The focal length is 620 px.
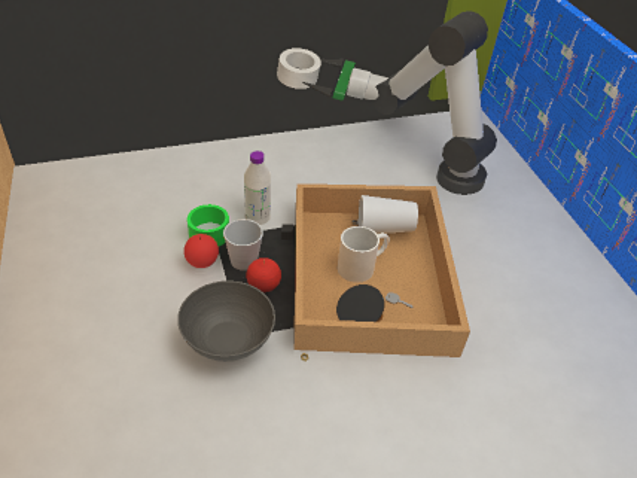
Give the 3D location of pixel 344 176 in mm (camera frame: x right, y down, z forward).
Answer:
(60, -151, 1549)

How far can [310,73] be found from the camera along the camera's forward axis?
1.637 metres

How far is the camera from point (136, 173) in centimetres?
151.6

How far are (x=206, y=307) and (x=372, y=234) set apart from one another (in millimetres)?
364

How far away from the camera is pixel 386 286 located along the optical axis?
128.7cm

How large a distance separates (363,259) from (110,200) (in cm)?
62.4

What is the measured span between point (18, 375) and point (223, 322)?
1.293 ft

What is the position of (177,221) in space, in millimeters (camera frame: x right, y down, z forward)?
(-320, -41, 1397)

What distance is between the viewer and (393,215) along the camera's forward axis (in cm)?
134.3

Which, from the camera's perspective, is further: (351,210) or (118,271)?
(351,210)

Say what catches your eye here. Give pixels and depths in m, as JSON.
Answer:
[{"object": "bottle", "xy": [258, 189], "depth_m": 1.334}, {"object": "coaster", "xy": [360, 304], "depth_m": 1.210}, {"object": "bowl", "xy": [226, 320], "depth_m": 1.189}, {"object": "mug", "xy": [356, 261], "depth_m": 1.249}]

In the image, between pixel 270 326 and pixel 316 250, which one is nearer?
pixel 270 326

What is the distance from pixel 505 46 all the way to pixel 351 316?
854 millimetres

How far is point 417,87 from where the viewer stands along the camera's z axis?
1.554 meters

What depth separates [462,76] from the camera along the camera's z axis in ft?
4.525

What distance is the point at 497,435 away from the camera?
106.5 centimetres

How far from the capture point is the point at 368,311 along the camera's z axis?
1.196 meters

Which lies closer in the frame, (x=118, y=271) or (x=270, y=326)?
(x=270, y=326)
